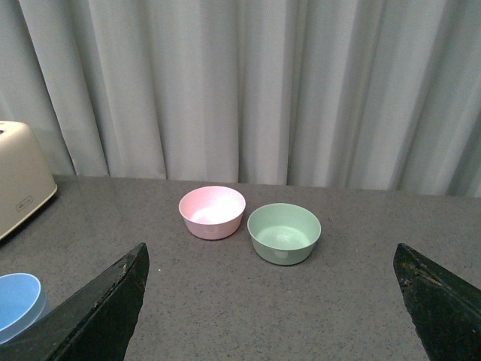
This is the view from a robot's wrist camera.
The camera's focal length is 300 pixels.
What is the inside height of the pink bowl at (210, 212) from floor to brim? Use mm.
45 mm
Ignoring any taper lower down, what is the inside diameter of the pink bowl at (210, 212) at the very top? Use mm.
118 mm
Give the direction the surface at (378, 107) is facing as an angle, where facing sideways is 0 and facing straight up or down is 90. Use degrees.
2 deg
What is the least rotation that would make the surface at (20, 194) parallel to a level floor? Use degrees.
90 deg
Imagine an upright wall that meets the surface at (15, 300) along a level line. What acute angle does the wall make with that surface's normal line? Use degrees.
76 deg
